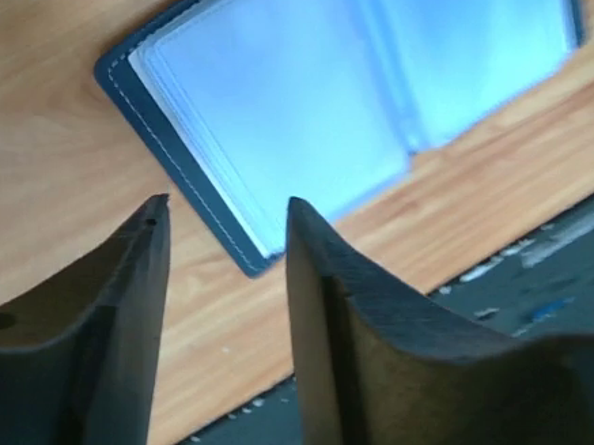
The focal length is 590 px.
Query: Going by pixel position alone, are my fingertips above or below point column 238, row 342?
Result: Above.
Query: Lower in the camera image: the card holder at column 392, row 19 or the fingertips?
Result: The fingertips.
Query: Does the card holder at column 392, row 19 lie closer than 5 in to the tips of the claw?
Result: Yes.
